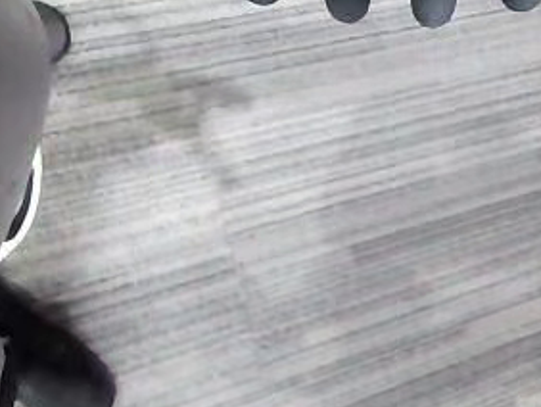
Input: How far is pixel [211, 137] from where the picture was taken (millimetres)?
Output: Pixel [211, 137] lies at roughly 617mm from the camera.
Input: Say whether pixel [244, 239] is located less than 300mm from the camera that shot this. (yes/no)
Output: No.
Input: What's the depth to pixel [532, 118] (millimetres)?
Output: Seen from the camera, pixel [532, 118] lies at a depth of 642mm.
